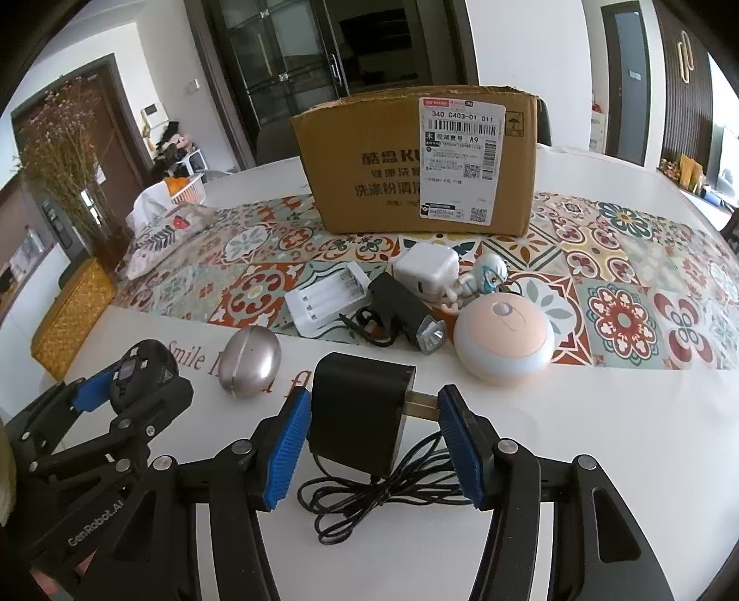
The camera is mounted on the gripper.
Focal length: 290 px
Question: Compared with pixel (x=243, y=107), is pixel (x=448, y=545) closer to the camera?
Answer: Yes

Question: Compared with pixel (x=493, y=419), is pixel (x=384, y=323) closer to the camera?
Answer: No

Question: Compared with pixel (x=414, y=430), is pixel (x=215, y=118) closer to the camera?
Answer: No

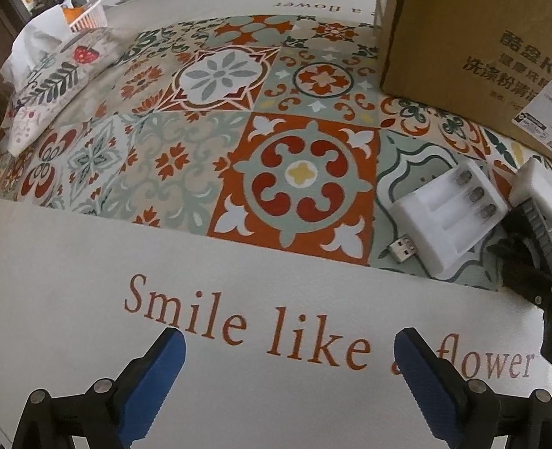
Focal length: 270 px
Question: Compared with pixel (x=281, y=403), is pixel (x=201, y=193) closer to the camera?
Answer: No

Question: Compared with pixel (x=375, y=103), is pixel (x=298, y=366) closer to the camera?
Answer: Yes

Question: Compared with pixel (x=415, y=266), is pixel (x=199, y=94) closer to the camera?
Answer: No

